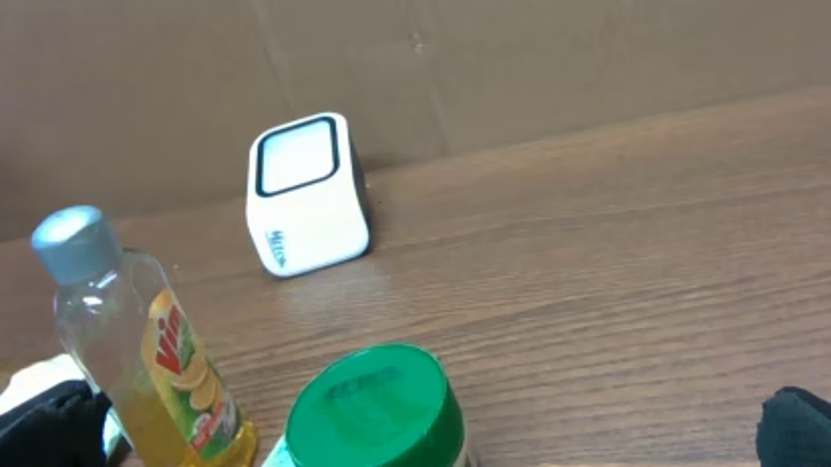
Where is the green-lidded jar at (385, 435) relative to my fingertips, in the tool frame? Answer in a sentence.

In gripper coordinates, the offset from the fingertips to the green-lidded jar at (385, 435) is 2.4 cm to the left, 11.1 cm down and 10.3 cm forward.

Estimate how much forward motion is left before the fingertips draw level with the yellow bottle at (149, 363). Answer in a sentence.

In the pointing direction, the distance still to close between the jaws and the yellow bottle at (149, 363) is 16.9 cm.

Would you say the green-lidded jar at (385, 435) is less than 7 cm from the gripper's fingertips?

no

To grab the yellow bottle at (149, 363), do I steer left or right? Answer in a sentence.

In the photo, the yellow bottle at (149, 363) is found to the left of the gripper.

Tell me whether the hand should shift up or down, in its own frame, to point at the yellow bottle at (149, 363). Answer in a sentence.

To aim directly at the yellow bottle at (149, 363), the end effector must shift, in its own frame, down.

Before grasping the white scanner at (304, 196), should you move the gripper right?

no

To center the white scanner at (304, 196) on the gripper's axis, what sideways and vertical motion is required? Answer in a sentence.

The alignment correction needed for the white scanner at (304, 196) in the gripper's frame is 11.5 cm to the left and 15.3 cm down.

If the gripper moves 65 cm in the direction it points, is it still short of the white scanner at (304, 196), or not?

no

